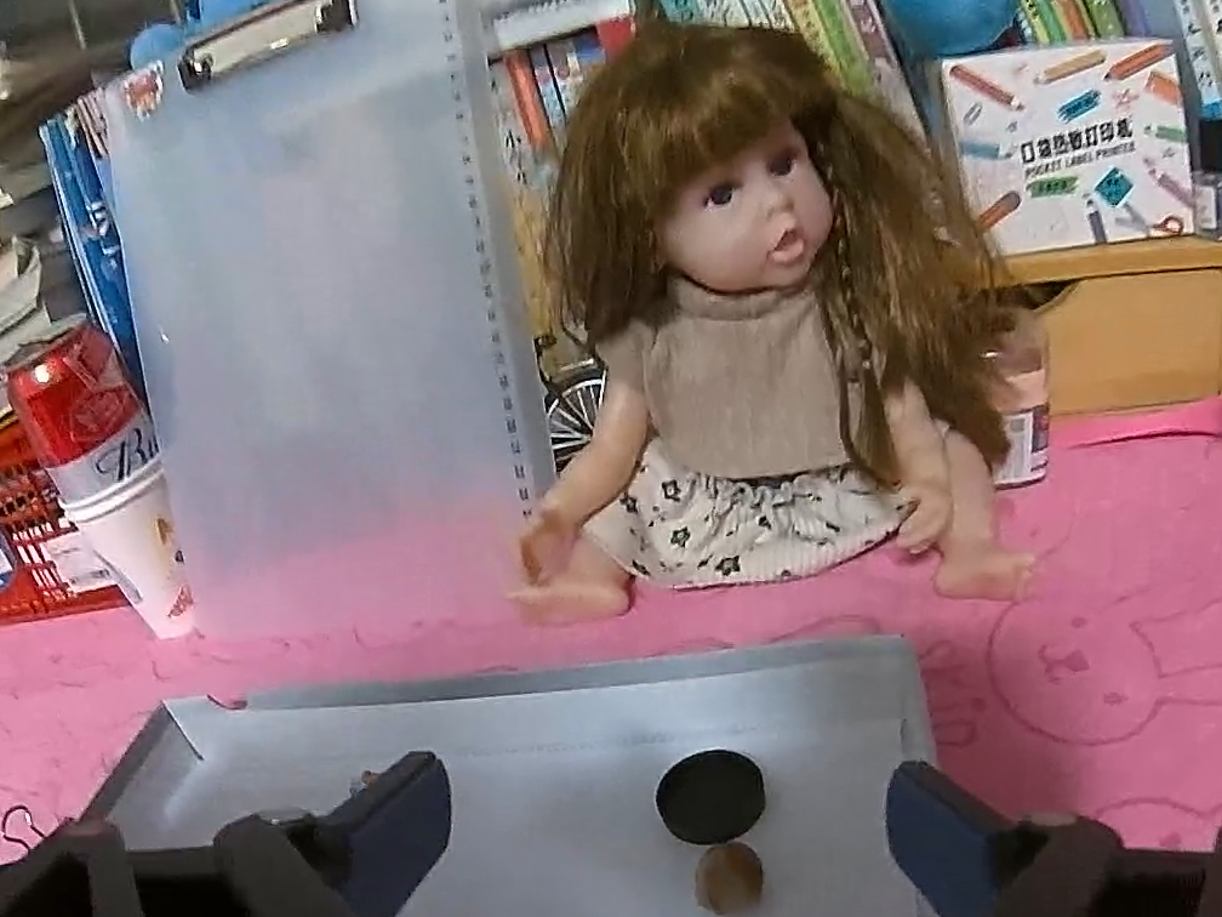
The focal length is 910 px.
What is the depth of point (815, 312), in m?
0.338
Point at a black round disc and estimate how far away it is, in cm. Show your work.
Pixel: (711, 799)
Edge pixels: (659, 813), (763, 782)
Size in pixels = sqrt((763 - 659)^2 + (813 - 782)^2) = 109 px
Physical size ≈ 3.3 cm
Distance from the camera = focal length * physical size / size in pixels = 910 * 3.3 / 109 = 27.6 cm
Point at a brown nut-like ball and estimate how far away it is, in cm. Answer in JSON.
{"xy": [731, 871], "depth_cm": 23.7}
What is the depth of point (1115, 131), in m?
0.351
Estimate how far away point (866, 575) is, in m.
0.360
